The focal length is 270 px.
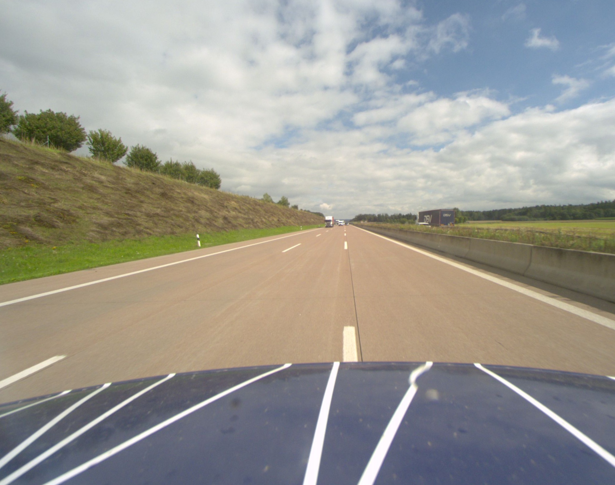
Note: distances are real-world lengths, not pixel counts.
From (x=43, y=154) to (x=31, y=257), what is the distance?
59.7 ft

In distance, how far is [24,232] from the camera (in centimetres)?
1555

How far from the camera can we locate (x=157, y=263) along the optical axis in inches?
547

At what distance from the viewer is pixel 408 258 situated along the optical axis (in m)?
11.6

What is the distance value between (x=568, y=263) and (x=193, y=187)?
170 ft

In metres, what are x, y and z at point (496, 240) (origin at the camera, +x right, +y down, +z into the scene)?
(6.76, -0.04, 9.06)

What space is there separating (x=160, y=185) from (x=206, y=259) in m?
28.6

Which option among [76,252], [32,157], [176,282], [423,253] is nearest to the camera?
[176,282]

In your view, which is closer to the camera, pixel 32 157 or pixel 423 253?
pixel 423 253

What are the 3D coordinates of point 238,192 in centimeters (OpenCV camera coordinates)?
(-1714, -1286, 7218)

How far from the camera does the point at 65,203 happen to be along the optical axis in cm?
2068

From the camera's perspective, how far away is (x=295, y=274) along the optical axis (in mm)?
9264

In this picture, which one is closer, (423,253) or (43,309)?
(43,309)

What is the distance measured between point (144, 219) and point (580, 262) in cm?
2848

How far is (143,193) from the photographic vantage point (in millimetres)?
31534

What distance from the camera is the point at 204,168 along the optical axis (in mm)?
64927

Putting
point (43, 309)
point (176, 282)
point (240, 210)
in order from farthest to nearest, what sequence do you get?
point (240, 210) → point (176, 282) → point (43, 309)

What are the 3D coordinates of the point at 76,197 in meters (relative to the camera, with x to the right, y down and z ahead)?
(-16.93, -3.42, 22.35)

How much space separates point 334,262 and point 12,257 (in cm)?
1422

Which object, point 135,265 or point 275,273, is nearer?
point 275,273

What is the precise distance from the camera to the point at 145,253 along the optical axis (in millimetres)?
19083

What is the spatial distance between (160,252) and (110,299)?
1402 cm

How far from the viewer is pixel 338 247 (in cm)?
1761
